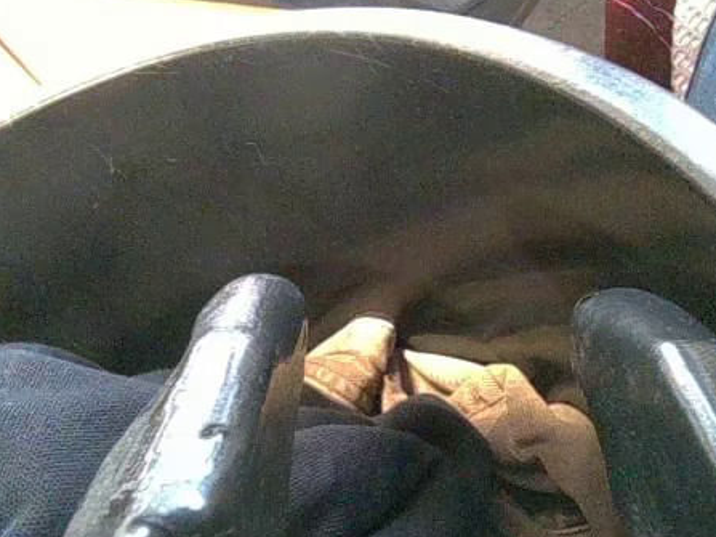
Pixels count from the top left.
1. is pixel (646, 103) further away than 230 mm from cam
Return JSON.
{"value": false}
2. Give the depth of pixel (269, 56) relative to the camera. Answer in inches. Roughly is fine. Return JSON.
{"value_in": 6}
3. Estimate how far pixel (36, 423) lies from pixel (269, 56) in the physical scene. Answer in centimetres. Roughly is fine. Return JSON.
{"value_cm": 9}
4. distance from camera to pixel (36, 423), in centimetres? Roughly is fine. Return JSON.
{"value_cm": 13}
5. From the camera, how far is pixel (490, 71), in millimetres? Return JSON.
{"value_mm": 118}
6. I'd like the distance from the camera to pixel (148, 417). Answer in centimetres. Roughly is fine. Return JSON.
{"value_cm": 7}
